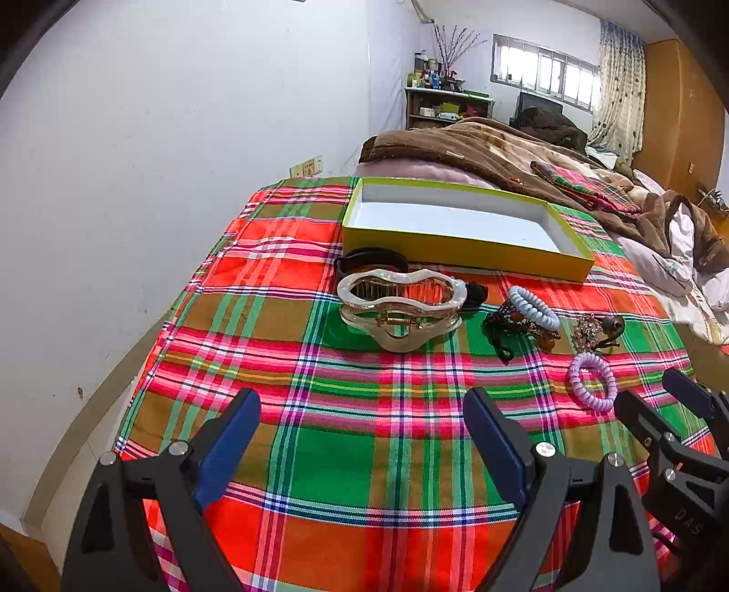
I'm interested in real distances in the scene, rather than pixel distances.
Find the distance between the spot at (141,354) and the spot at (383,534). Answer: around 998 millimeters
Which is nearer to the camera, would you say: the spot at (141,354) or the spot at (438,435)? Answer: the spot at (438,435)
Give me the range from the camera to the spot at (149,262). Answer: around 697 millimeters
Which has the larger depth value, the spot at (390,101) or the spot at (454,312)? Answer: the spot at (390,101)
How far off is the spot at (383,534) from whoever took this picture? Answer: around 109 millimeters
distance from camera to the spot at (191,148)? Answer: around 669 millimeters
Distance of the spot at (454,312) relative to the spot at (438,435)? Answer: around 93 millimeters
